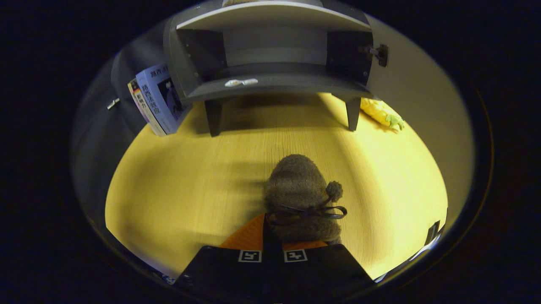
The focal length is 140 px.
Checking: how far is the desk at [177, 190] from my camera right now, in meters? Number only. 0.206
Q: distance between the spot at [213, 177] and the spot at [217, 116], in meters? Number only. 0.153
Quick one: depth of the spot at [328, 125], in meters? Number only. 0.308
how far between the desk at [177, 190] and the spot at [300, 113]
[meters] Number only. 0.349
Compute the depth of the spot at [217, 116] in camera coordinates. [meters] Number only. 0.276
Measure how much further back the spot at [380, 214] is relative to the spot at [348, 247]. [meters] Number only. 0.025
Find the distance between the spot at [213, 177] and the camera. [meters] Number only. 0.224
